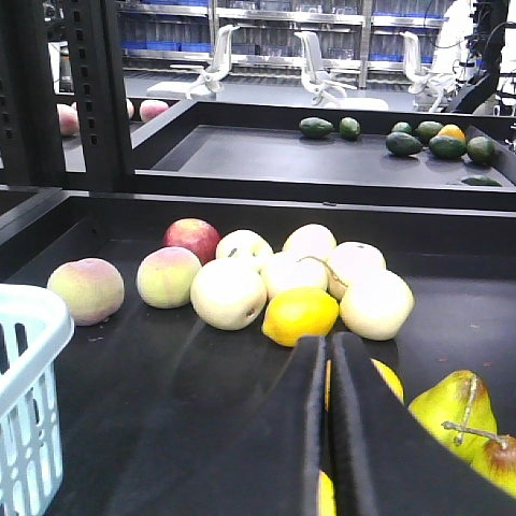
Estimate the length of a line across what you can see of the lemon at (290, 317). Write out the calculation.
Real size ~ 8.7 cm
Edge pixels: (262, 328), (335, 301)
Apparent size = sqrt((335 - 262)**2 + (328 - 301)**2) = 78 px
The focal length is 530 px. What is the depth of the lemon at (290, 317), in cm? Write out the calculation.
Depth = focal length * real size / apparent size = 530 * 8.7 / 78 = 59.1 cm
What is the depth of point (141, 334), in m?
0.609
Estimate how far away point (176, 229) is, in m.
0.723
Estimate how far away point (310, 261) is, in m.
0.651
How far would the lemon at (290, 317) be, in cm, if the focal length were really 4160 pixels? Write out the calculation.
Depth = focal length * real size / apparent size = 4160 * 8.7 / 78 = 464.0 cm
